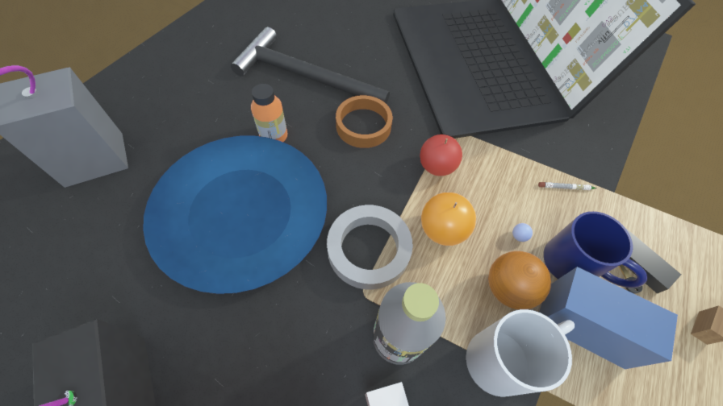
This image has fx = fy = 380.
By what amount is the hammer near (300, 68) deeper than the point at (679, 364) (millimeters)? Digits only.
203
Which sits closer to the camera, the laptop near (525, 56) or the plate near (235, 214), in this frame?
plate
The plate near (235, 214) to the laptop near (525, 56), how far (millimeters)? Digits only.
589
